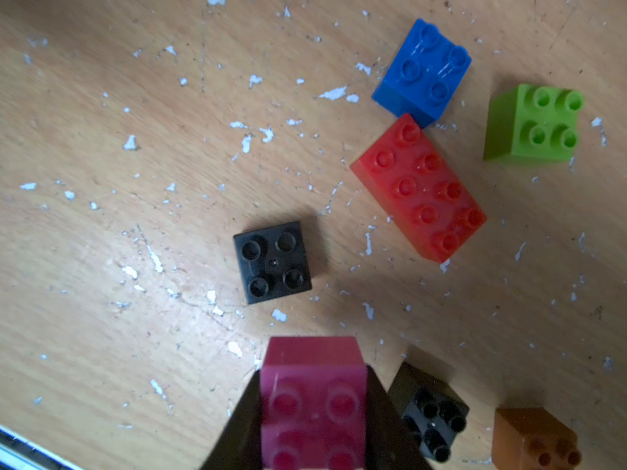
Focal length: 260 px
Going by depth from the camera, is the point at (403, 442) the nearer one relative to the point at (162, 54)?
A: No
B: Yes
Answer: B: Yes
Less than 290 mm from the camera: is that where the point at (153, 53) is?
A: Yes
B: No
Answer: A: Yes
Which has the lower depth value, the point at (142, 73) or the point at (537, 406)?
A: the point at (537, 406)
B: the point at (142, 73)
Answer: B: the point at (142, 73)
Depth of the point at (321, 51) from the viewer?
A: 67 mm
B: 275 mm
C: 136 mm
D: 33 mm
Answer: C: 136 mm
